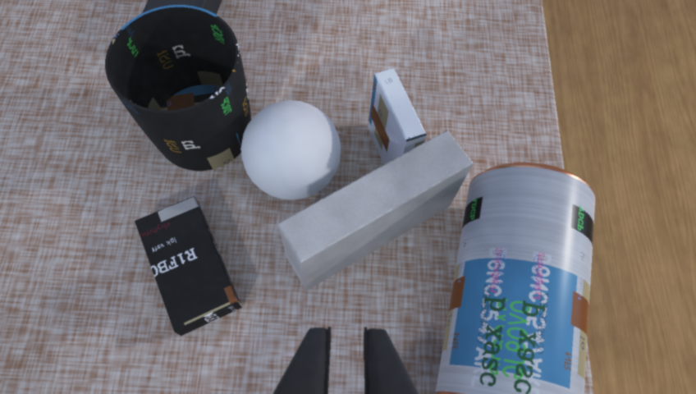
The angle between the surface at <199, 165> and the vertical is 5 degrees.
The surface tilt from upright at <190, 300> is 90 degrees.
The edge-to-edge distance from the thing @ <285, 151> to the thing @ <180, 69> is 0.6 centimeters.
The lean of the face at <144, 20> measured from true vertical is 1 degree.
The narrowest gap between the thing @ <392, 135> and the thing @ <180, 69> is 7.2 centimeters.
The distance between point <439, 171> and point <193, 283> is 14.4 centimeters.
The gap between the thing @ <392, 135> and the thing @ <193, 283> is 11.1 centimeters.
